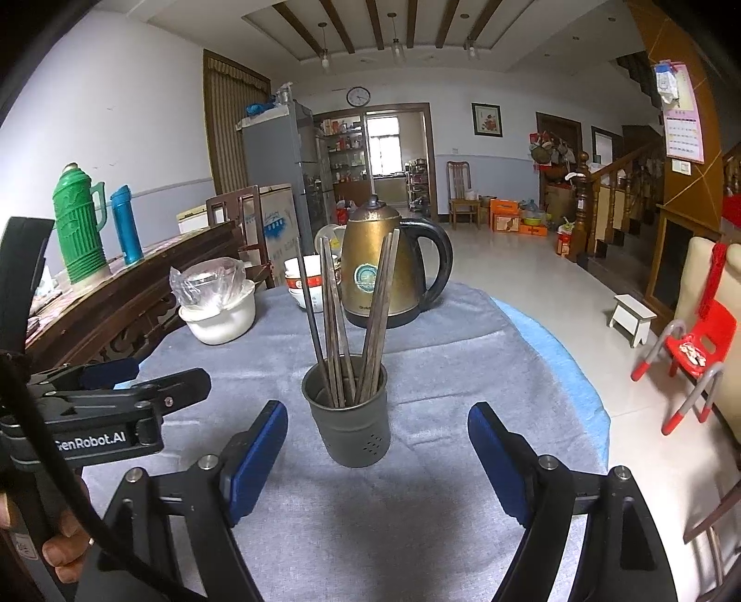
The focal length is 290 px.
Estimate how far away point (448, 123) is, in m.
3.511
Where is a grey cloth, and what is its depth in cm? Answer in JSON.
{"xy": [415, 525], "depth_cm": 21.9}
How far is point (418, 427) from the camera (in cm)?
32.5
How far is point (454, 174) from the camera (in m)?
3.885
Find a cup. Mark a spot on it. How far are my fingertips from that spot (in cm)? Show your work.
Where the fingertips would meet: at (377, 405), depth ≈ 12.9 cm
Cup: at (356, 435), depth ≈ 25.4 cm
Forward = object depth - fingertip depth = 25.4 - 12.9 = 12.5 cm
Right of the fingertips ≈ -1.8 cm
Down from the fingertips ≈ 6.6 cm
Straight-line distance = sqrt(forward^2 + right^2 + down^2) = sqrt(12.5^2 + (-1.8)^2 + 6.6^2) = 14.2 cm
